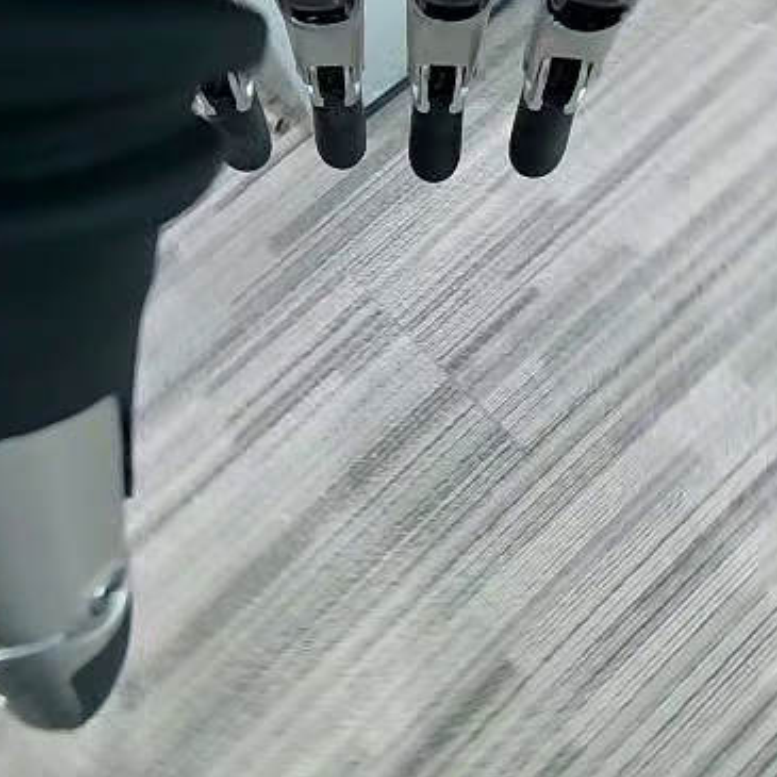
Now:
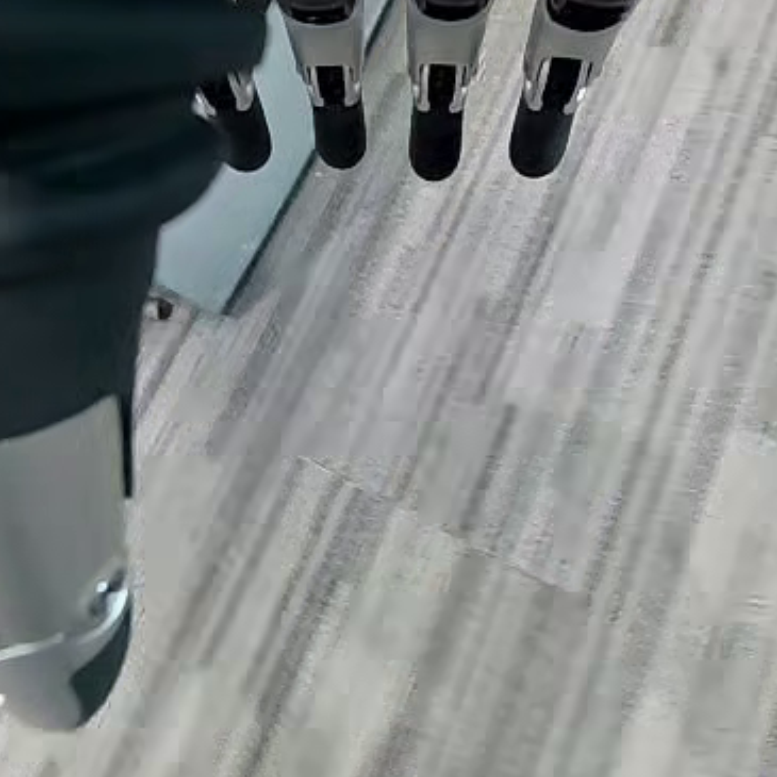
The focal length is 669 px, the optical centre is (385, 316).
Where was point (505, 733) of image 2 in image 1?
[410, 532]
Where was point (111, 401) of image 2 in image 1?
on the gripper
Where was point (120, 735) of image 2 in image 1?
hidden
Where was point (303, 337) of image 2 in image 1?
[378, 178]
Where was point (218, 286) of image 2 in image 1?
hidden
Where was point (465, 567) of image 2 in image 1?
[433, 398]
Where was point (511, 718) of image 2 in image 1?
[420, 523]
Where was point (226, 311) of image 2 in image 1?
hidden
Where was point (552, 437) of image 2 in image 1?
[555, 323]
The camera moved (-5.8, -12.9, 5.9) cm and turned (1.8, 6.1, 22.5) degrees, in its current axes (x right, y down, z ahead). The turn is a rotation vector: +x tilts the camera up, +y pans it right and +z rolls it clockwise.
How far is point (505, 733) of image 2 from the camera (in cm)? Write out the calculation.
Same point in image 1: (410, 532)
Lens distortion: small
Without the rotation = (410, 532) rotated by (-1.8, -6.1, -22.5) degrees = (426, 541)
Parallax in y = 541 - 733 = -192 px
Pixels from centre = 541 - 316 = 225 px
Depth = (focal length * move down - pixels from centre * move ahead) / parallax = (669 * (-12.9) - 225 * 5.9) / (-192) = (-8630.1 - 1327.5) / (-192) = -9957.6 / (-192) = 51.9 cm
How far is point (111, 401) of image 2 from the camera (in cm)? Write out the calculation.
Same point in image 1: it moves with the camera, so can't triangulate
Depth by eye: about 6.9 cm
